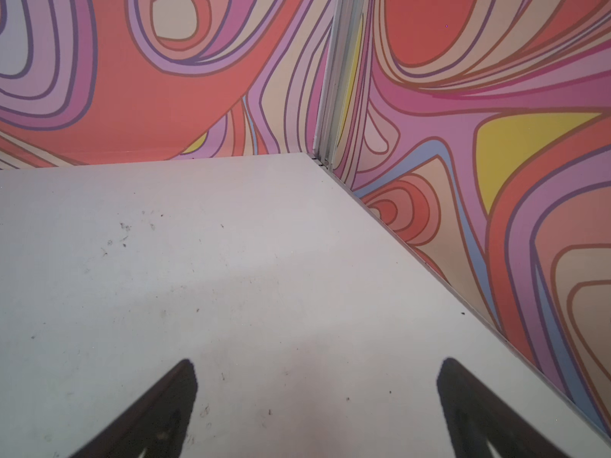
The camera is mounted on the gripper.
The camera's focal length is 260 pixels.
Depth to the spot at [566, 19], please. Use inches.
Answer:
8.2
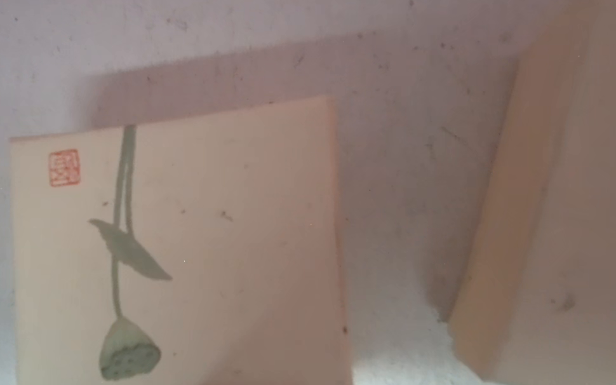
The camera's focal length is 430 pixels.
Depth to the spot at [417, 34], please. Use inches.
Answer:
5.8
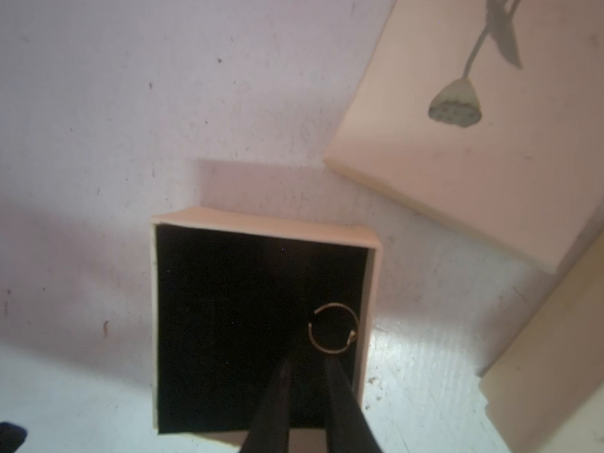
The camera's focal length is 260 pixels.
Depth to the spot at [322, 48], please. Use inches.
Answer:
4.4
